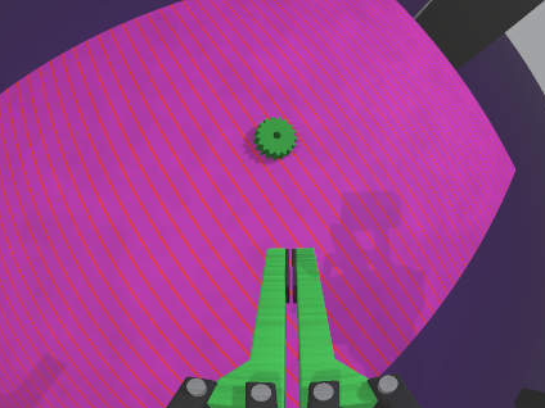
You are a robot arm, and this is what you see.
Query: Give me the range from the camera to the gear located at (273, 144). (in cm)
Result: 31.4 centimetres
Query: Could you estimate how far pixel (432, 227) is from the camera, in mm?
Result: 375 millimetres
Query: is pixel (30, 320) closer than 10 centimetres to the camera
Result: Nope
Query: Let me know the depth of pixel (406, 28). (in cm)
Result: 45.7 centimetres
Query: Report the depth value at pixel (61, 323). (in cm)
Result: 23.6 centimetres
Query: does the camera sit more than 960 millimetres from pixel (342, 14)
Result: Nope
